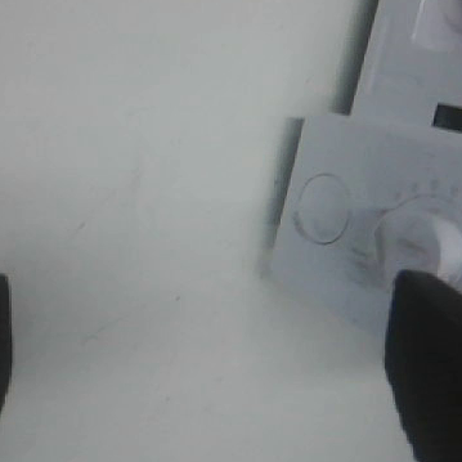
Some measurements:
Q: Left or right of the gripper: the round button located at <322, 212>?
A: right
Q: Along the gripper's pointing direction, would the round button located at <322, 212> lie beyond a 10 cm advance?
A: yes
